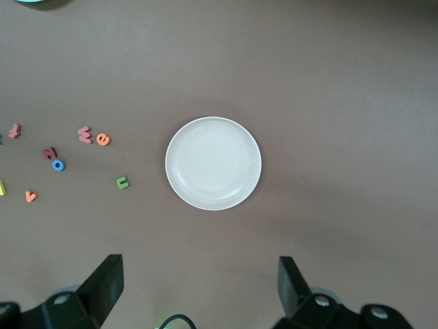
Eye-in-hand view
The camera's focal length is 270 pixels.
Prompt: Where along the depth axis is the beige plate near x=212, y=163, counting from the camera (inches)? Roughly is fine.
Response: 22 in

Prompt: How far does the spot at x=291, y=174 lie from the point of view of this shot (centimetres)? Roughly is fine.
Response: 57 cm

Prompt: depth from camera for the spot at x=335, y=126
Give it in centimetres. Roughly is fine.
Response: 54 cm

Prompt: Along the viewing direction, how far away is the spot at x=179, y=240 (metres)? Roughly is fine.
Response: 0.62 m

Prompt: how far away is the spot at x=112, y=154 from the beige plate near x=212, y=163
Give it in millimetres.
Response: 220 mm

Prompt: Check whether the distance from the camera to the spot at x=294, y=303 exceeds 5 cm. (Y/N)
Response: Y

